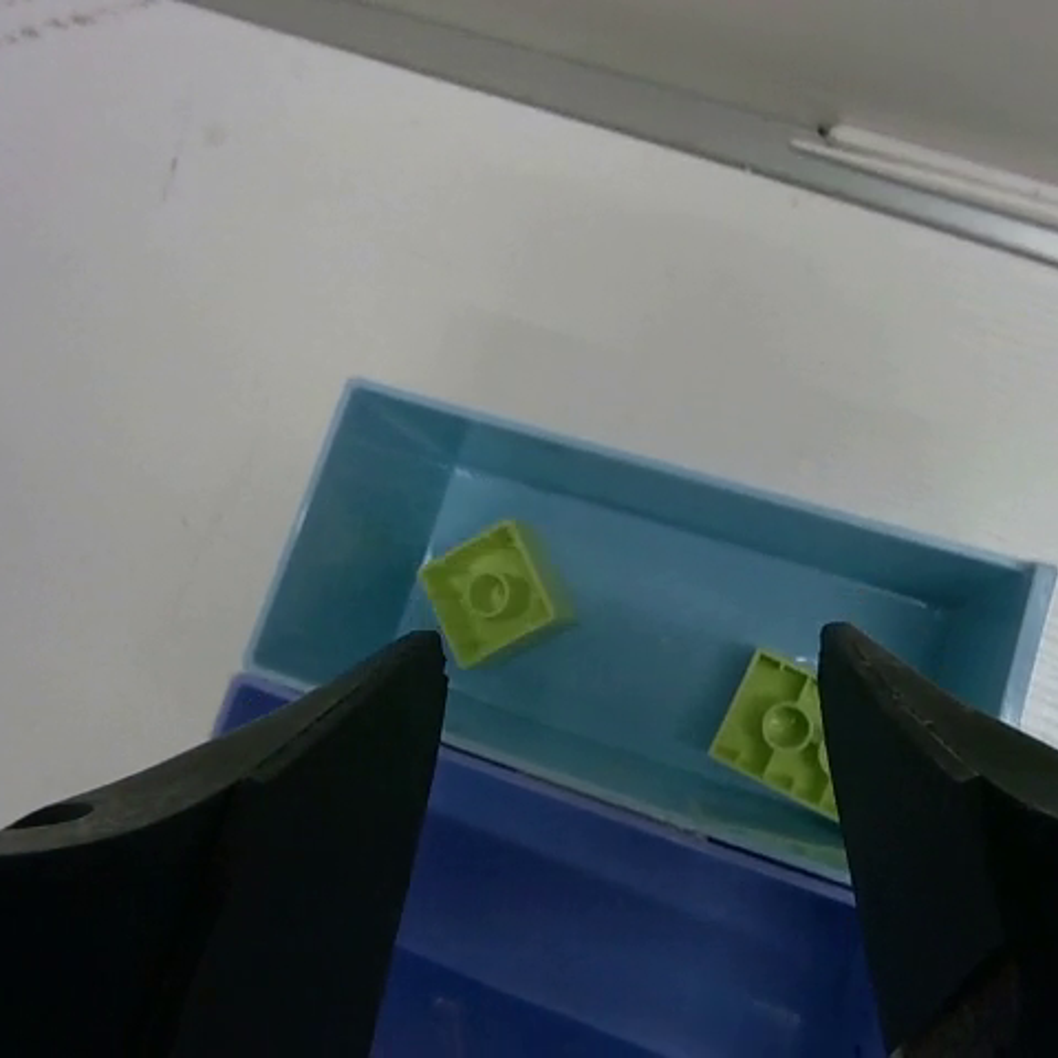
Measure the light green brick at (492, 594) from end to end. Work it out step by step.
True size: about 3.4 cm
Endpoints: (440, 621), (549, 566)
Apparent size = sqrt((549 - 440)^2 + (621 - 566)^2) = 122 px
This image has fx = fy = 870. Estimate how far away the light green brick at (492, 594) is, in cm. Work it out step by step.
Distance = focal length * true size / apparent size = 870 * 3.4 / 122 = 24.2 cm
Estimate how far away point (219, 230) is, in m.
0.311
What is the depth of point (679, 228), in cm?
28.5
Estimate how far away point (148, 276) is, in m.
0.312
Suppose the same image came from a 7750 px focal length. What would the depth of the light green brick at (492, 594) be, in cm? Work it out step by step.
Distance = focal length * true size / apparent size = 7750 * 3.4 / 122 = 216.0 cm
